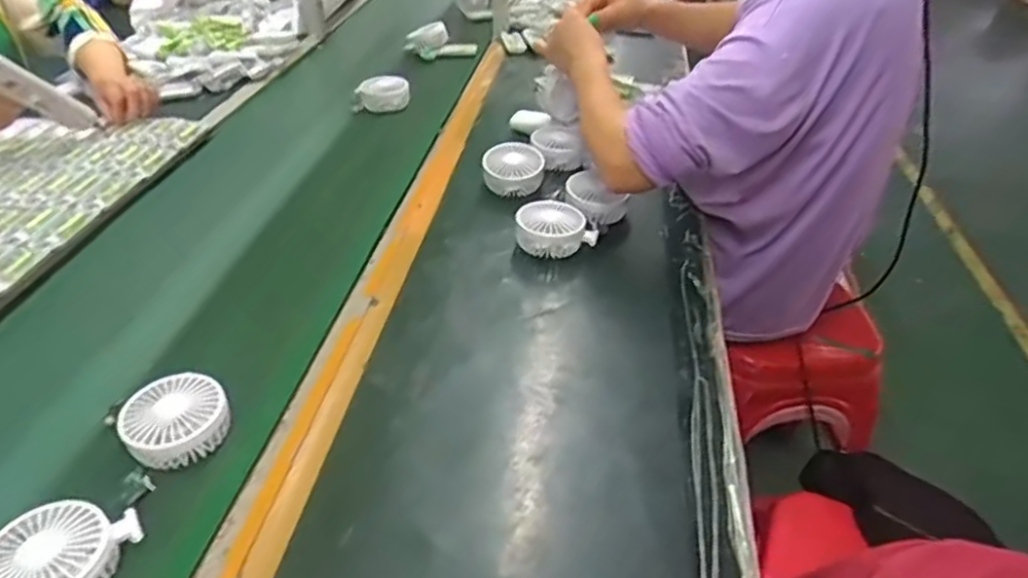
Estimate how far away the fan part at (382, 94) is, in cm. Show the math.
Edges: (354, 95), (411, 95)
Physical size ≈ 10.5 cm
Apparent size = 411 − 354 = 57 px
Focal length ≈ 650 px
Depth = focal length × physical size ÷ apparent size = 650 × 10.5 ÷ 57 = 119.7 cm
